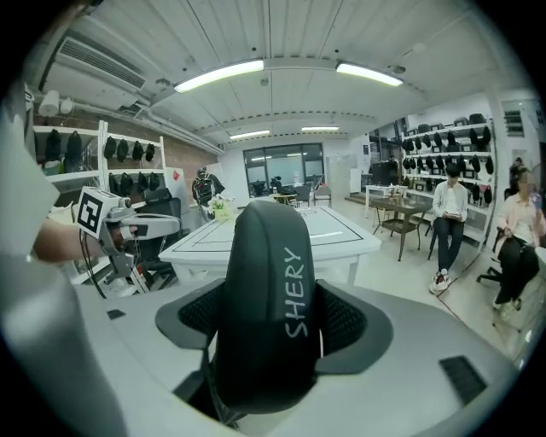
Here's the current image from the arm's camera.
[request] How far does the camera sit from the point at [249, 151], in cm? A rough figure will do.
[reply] The depth is 475 cm.
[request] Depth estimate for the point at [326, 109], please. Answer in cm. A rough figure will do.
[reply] 276 cm or so.
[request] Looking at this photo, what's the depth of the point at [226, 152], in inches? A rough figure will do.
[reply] Estimated at 187 in.
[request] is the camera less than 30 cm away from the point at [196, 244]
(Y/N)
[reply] N
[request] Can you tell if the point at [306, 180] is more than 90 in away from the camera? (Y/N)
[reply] Y
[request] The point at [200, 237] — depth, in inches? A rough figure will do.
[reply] It's roughly 22 in from the lens.
